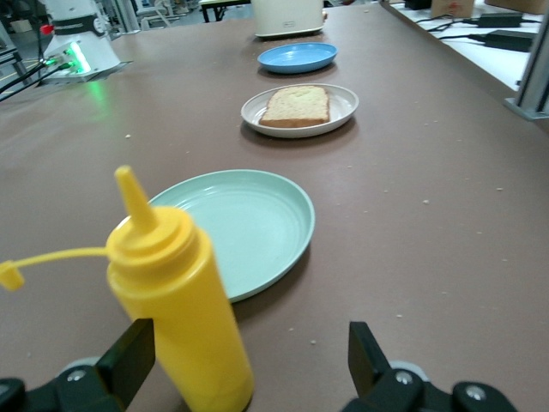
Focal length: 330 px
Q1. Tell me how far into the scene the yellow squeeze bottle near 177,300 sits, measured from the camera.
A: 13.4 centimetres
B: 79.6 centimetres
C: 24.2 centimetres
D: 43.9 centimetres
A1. A

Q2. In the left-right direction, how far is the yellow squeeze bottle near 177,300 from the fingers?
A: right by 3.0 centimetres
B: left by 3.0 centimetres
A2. B

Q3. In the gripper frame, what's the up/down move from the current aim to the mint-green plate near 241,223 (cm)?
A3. Up by 1.9 centimetres.

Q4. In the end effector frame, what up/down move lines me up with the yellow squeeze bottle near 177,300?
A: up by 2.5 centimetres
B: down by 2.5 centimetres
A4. A

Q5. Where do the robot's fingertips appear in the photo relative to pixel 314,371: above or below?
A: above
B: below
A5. A

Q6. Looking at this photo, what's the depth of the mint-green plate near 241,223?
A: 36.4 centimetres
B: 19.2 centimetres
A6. A

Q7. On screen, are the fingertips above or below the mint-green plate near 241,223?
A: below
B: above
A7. A

